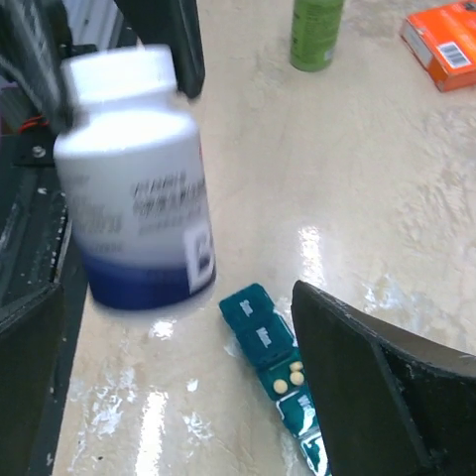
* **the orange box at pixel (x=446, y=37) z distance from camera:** 40.1 cm.
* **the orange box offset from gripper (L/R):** 27.8 cm right.
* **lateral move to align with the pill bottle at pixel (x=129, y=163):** 1.3 cm left.
